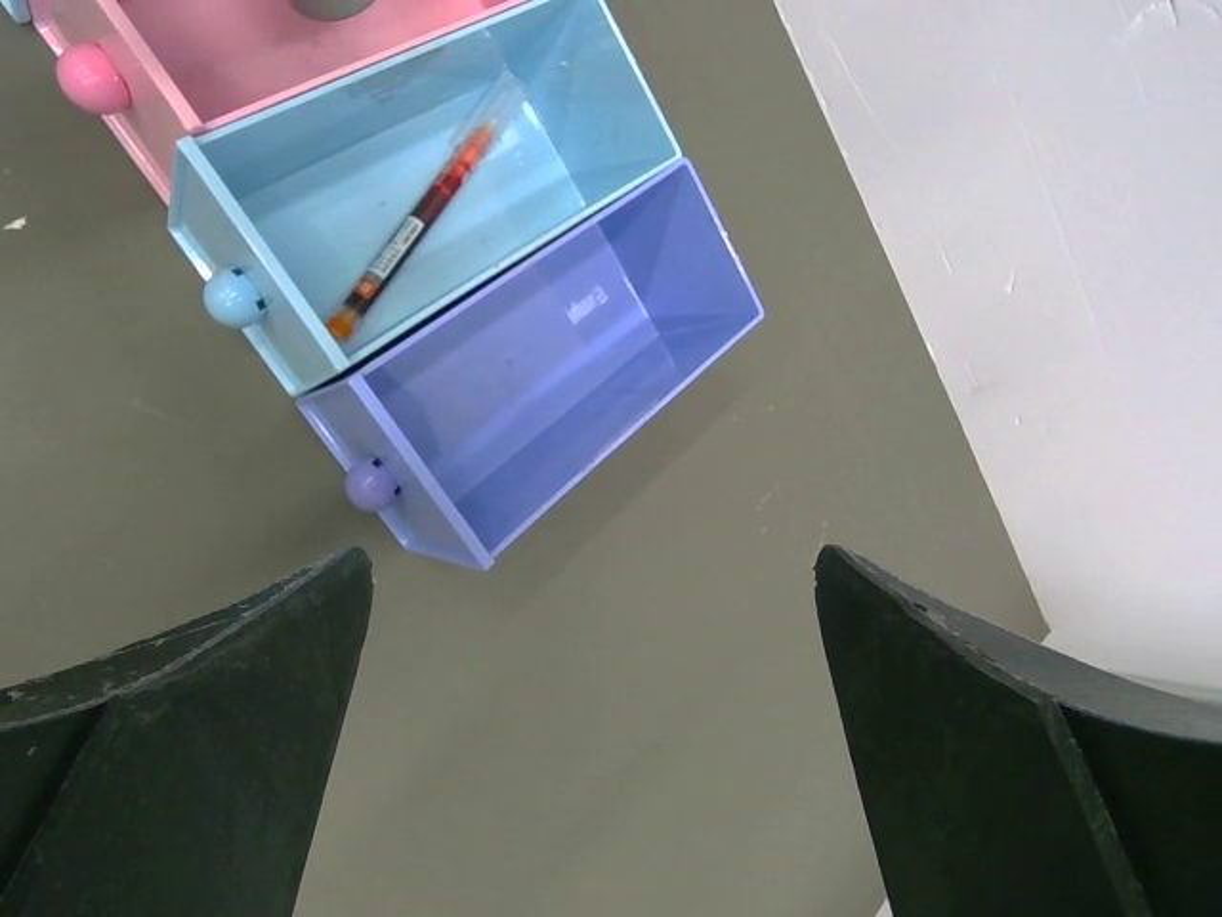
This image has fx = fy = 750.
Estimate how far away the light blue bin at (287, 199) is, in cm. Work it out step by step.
True size: about 17.6 cm
Edges: (208, 284), (639, 69)
Size in pixels = sqrt((639 - 208)^2 + (284 - 69)^2) = 482 px
Depth = focal length * true size / size in pixels = 750 * 17.6 / 482 = 27.4 cm
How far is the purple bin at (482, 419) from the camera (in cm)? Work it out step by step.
True size: about 18.1 cm
Edges: (358, 505), (739, 264)
Size in pixels = sqrt((739 - 358)^2 + (505 - 264)^2) = 451 px
Depth = focal length * true size / size in pixels = 750 * 18.1 / 451 = 30.1 cm
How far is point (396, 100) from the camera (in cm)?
28.0
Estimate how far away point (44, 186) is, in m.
0.25
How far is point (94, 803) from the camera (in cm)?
6.9
